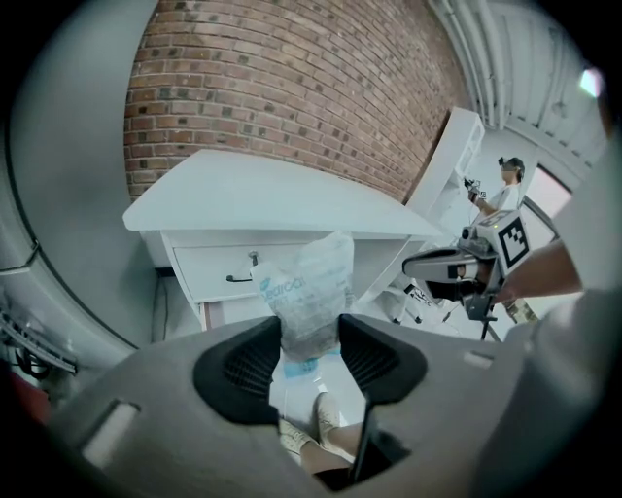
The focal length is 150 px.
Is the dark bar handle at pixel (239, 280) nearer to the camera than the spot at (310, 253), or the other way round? The spot at (310, 253)
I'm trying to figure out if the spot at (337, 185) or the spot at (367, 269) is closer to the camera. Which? The spot at (337, 185)
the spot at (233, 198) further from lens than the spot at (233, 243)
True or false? False
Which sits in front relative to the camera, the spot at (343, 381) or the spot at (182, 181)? The spot at (182, 181)
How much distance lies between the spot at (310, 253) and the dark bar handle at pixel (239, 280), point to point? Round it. 0.28 m
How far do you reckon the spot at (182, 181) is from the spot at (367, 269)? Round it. 0.89 m
